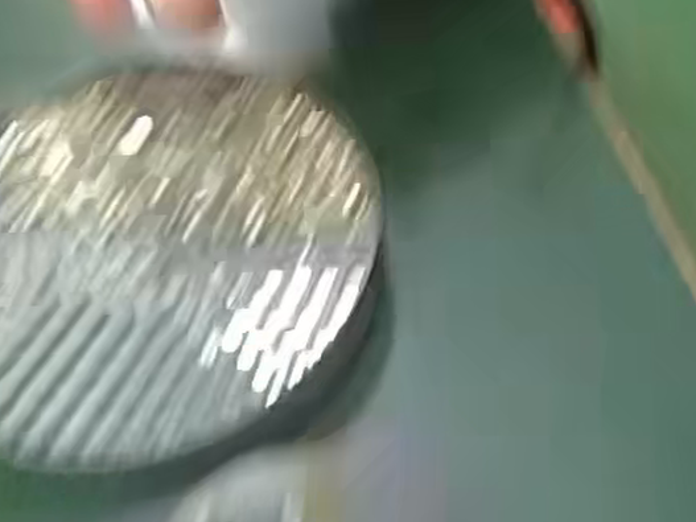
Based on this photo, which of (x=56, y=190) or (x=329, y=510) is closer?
(x=329, y=510)

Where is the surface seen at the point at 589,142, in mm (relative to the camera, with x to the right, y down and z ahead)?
(80, -40, 311)

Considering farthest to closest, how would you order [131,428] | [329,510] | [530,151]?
[530,151]
[131,428]
[329,510]

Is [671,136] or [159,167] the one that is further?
[671,136]

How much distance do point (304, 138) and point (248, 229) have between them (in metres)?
0.029

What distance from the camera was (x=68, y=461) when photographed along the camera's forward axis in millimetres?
216

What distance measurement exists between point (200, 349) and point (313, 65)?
4.85 inches

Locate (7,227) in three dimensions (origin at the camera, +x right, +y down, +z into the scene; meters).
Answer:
(-0.085, -0.008, 0.254)

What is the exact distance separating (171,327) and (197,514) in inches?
2.15

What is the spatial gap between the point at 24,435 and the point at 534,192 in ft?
0.565

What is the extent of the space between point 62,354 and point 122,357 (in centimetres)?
1.4

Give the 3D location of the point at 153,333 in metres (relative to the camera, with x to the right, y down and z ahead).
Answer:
(-0.046, 0.017, 0.234)

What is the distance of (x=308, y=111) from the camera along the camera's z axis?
25.9 centimetres

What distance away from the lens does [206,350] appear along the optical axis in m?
0.232

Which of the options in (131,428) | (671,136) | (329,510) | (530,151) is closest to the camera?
(329,510)

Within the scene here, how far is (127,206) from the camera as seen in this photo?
25.3 centimetres

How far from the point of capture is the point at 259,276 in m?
0.240

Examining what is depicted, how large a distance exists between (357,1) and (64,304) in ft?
0.464

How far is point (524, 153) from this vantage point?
313 millimetres

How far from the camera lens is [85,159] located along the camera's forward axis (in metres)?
0.258

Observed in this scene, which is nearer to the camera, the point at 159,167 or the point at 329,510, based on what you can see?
the point at 329,510

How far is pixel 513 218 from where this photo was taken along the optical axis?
31.3 centimetres

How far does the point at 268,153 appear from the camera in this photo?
0.829ft
